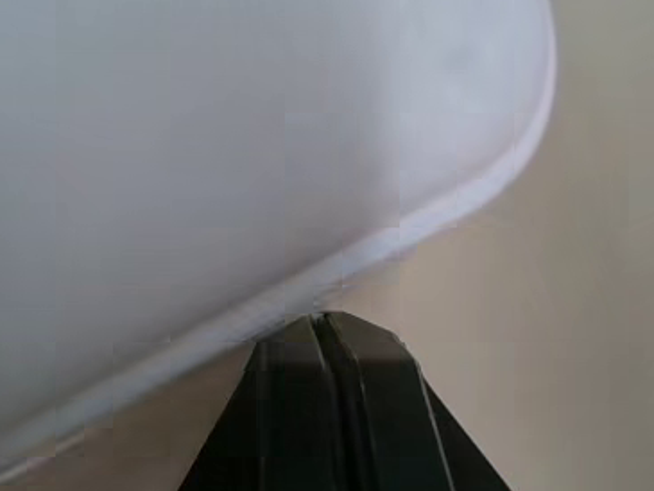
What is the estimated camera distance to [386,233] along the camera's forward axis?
81mm

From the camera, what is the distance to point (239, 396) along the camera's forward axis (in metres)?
0.07

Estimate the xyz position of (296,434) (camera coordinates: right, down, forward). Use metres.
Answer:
(-0.003, 0.017, 0.063)

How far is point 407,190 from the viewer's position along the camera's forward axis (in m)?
0.08

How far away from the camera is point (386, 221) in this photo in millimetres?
81

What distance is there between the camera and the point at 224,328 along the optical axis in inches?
2.83

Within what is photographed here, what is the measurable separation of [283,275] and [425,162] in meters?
0.02

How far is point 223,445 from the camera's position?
2.56 inches

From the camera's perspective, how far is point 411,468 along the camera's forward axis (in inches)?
2.38

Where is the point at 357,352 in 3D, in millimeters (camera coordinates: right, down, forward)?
(3, 11, 73)

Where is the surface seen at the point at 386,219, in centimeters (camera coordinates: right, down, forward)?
(0.7, -0.3, 8.1)

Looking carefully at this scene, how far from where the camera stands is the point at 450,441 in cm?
6.6

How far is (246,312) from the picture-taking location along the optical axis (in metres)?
0.07
